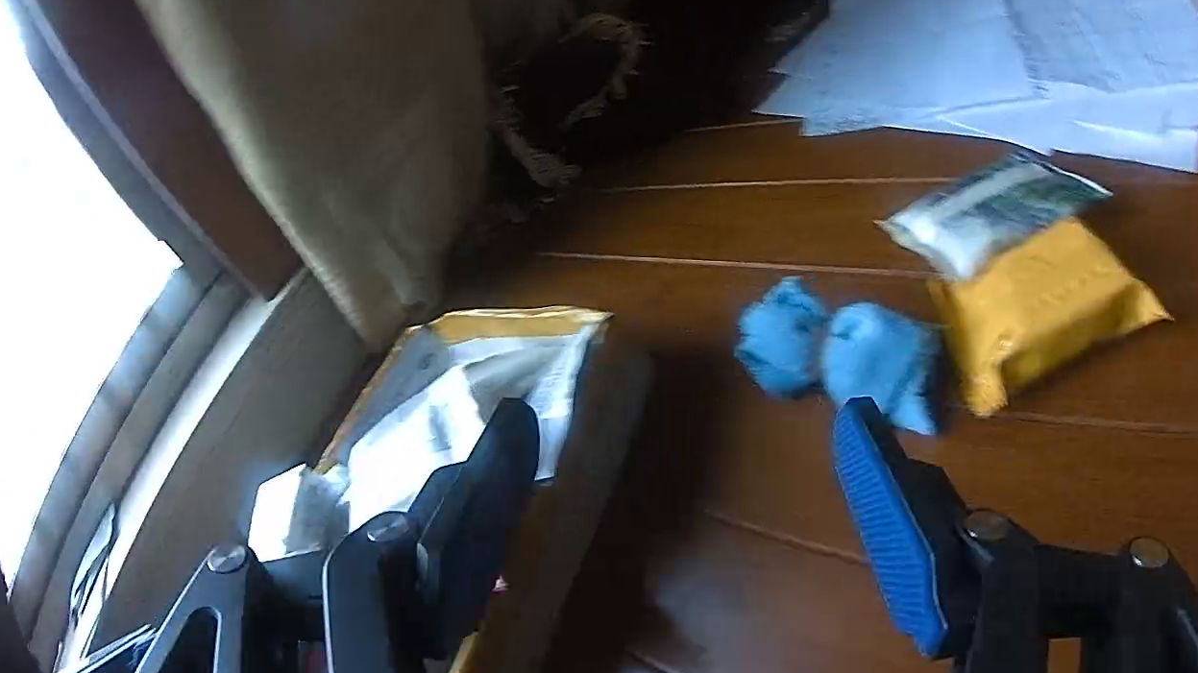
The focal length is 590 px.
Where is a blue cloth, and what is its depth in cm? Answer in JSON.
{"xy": [879, 353], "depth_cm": 20.3}
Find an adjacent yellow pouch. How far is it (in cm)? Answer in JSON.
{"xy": [1050, 297], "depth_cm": 17.6}
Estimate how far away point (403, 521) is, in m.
0.074
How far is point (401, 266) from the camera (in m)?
0.376
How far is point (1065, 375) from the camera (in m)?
0.181
